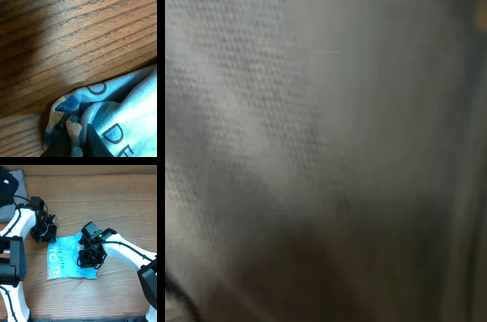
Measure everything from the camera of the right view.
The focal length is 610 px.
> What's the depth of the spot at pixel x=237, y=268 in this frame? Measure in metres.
From the lens, the spot at pixel x=237, y=268 is about 0.082 m away.
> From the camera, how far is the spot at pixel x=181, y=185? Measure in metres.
The distance from the camera to the spot at pixel x=181, y=185 is 0.077 m.
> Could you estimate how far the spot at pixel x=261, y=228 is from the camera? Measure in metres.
The picture puts the spot at pixel x=261, y=228 at a depth of 0.079 m.
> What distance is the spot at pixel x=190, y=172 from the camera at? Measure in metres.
The distance between the lens and the spot at pixel x=190, y=172 is 0.076 m.
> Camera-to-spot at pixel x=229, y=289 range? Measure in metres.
The spot at pixel x=229, y=289 sits 0.084 m from the camera.
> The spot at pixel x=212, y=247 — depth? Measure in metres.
The spot at pixel x=212, y=247 sits 0.081 m from the camera.
